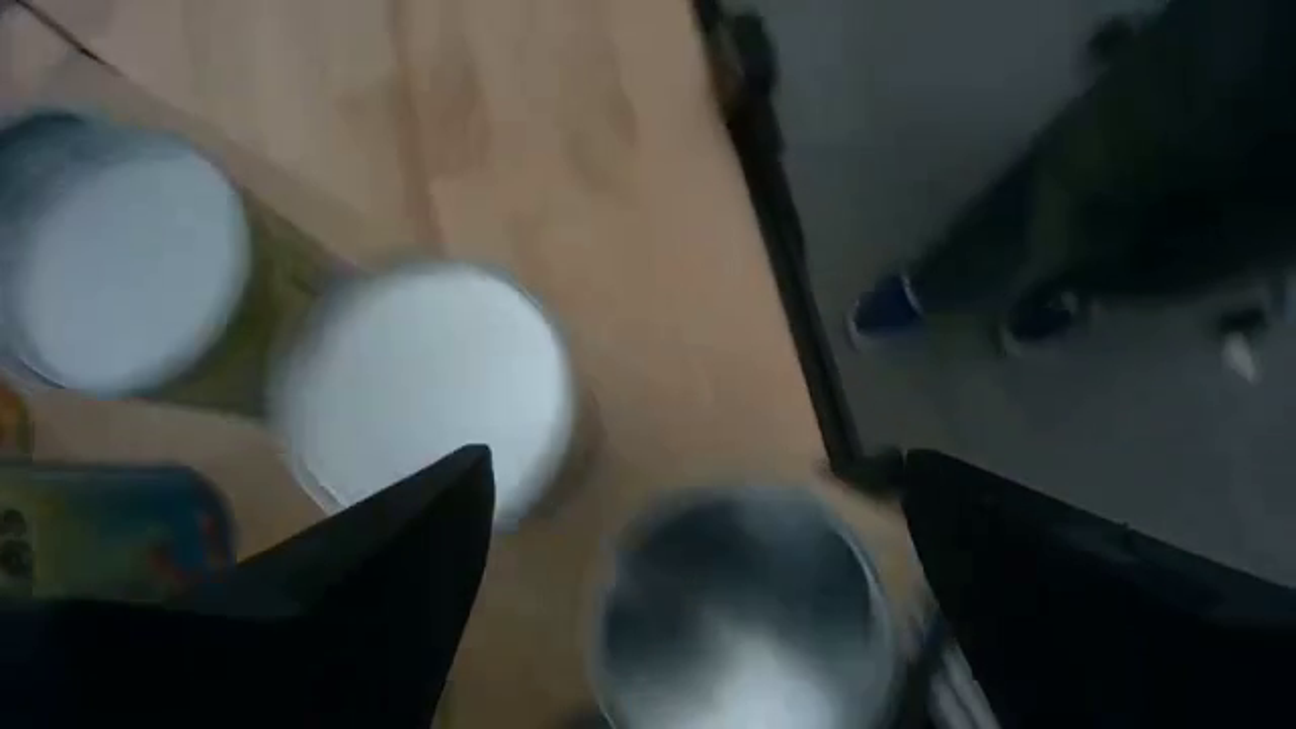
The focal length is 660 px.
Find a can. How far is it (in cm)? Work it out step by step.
Location: (165, 280)
Opposite edges: (148, 397), (177, 139)
Apparent span = √((177 - 148)² + (397 - 139)²) = 260 px
Real span ≈ 6.7 cm
Depth = focal length × real span / apparent span = 660 × 6.7 / 260 = 17.0 cm
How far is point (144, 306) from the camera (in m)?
0.156
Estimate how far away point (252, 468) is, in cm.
38.1
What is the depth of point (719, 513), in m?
0.156
